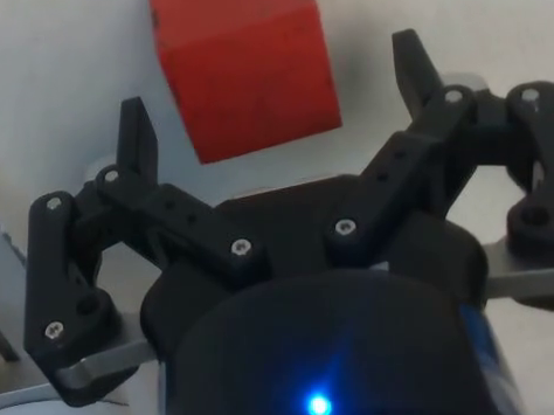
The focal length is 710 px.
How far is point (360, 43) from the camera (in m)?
0.269
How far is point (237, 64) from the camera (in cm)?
21.2
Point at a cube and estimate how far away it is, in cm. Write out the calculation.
Position in the image: (243, 46)
Edges: (164, 77), (321, 26)
Size in pixels = √((321 - 164)² + (77 - 26)²) = 165 px
Actual size ≈ 4.8 cm
Depth = focal length · actual size / size in pixels = 710 · 4.8 / 165 = 20.7 cm
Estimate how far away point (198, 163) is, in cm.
30.3
